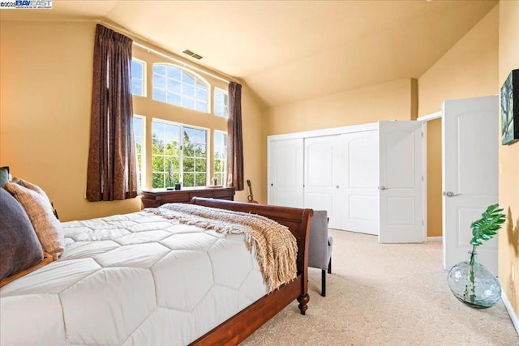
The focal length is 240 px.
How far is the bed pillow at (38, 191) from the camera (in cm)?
151.6
